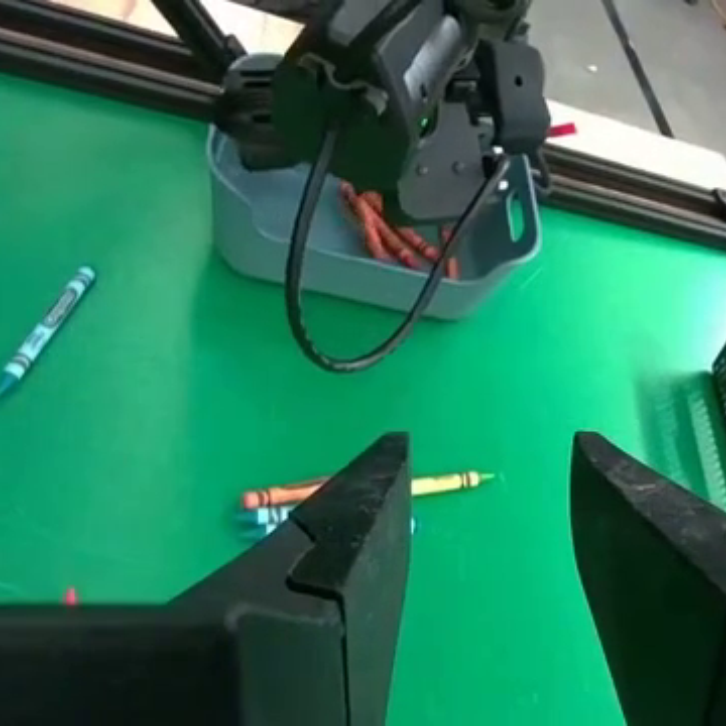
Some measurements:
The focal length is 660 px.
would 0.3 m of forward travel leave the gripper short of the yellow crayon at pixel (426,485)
no
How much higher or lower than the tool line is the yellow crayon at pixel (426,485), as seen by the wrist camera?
down by 0.138 m
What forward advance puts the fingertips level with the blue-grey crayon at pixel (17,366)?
0.202 m
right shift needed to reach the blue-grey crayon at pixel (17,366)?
no
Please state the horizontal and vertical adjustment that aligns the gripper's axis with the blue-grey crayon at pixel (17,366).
left by 0.219 m, down by 0.060 m
